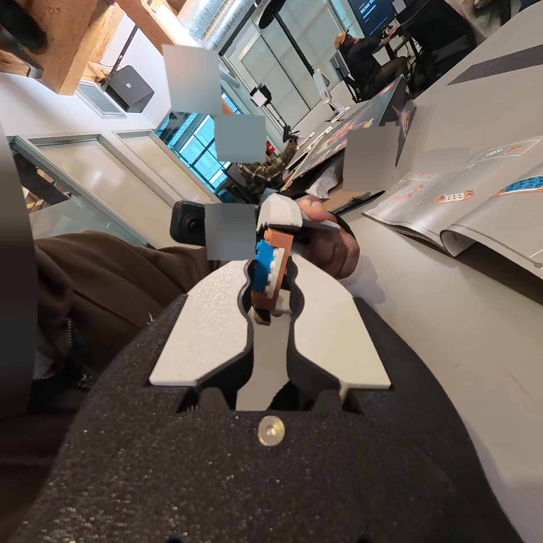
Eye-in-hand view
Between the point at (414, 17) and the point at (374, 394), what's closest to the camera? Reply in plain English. The point at (374, 394), I think.
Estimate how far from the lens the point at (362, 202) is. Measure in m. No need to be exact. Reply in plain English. That's 0.39 m.
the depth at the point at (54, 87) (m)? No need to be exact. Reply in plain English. About 2.49 m.
